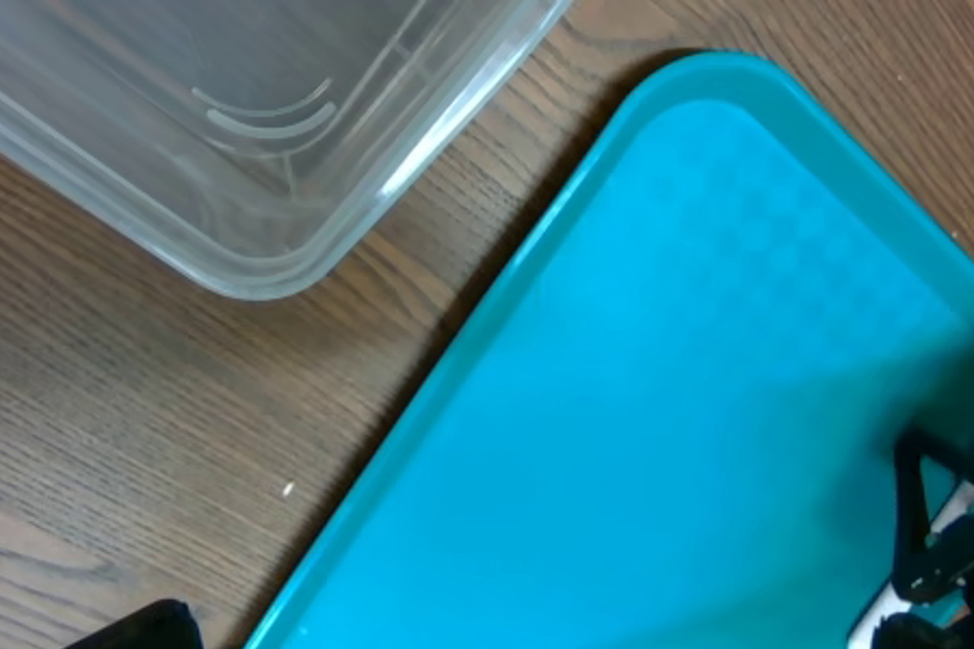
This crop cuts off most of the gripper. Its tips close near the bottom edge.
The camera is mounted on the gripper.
From the jaws, how far left or right is the teal tray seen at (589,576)? Answer in cm. Leave out the unit. Use signs: + is right.
Answer:
2.5
How far forward along the gripper's pointing direction does the teal tray sit relative to the gripper's fingertips? Answer in cm. Leave out the unit.
Answer:
17.9
